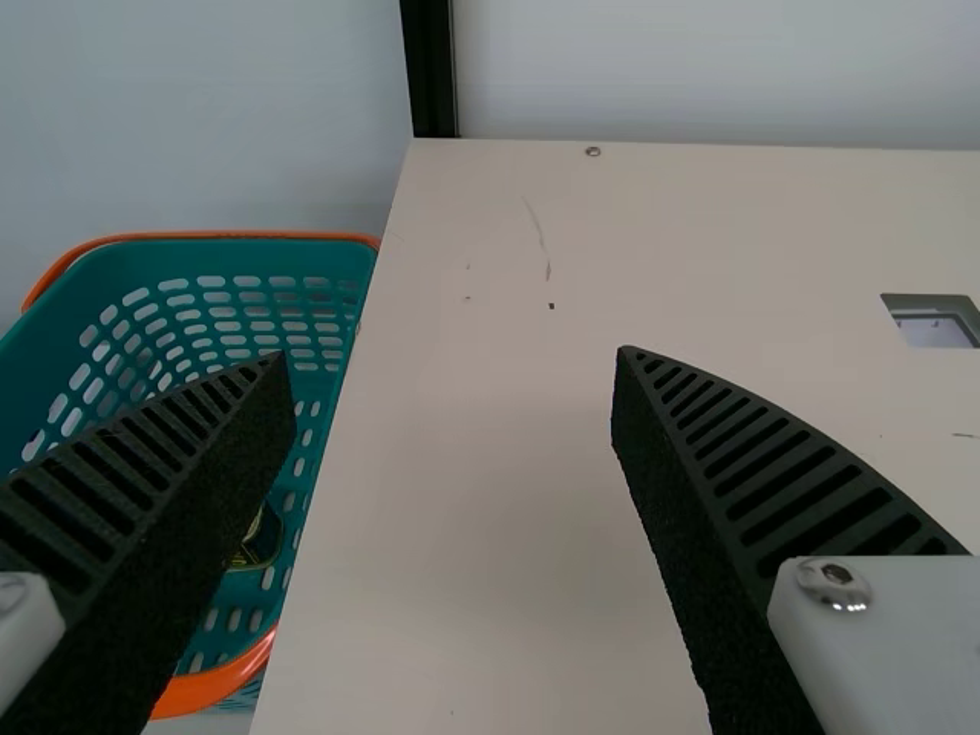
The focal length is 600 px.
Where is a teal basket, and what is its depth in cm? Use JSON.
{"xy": [144, 317], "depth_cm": 55.5}
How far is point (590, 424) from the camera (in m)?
0.344
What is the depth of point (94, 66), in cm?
54.8
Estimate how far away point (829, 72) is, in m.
0.532
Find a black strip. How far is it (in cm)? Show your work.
Pixel: (426, 95)
Edges: (408, 70), (454, 67)
Size in the image = sqrt((454 - 408)^2 + (70 - 67)^2) = 46 px
True size ≈ 3.9 cm
Depth = focal length * true size / size in the image = 600 * 3.9 / 46 = 50.9 cm
